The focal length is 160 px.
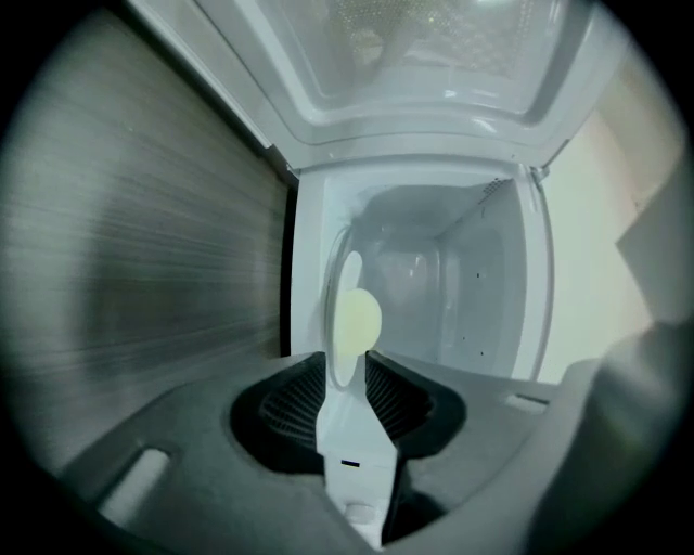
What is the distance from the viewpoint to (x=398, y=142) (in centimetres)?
10.2

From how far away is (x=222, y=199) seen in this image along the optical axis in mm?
90

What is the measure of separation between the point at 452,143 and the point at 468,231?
0.567 feet

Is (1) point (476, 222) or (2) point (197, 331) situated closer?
(2) point (197, 331)

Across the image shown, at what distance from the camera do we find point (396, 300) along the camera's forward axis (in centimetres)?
36.8

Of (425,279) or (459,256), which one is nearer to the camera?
(459,256)

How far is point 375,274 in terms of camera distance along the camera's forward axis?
1.223 ft

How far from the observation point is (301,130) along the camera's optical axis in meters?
0.10

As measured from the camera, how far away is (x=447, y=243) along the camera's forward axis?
0.31 metres

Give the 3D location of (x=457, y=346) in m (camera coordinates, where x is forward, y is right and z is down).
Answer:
(0.260, 0.207, 0.134)

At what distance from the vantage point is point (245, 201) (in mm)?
109

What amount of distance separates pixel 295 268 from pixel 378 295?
26.5cm

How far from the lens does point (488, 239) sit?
0.570ft

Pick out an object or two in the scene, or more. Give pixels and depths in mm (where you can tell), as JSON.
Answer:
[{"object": "dish", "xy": [350, 318]}, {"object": "tabletop", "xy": [142, 271]}, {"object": "microwave", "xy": [461, 283], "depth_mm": 267}]

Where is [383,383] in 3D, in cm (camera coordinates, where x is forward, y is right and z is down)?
(8.0, 2.0, 6.0)

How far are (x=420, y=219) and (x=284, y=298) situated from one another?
24.5cm

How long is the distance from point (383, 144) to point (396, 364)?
153 mm
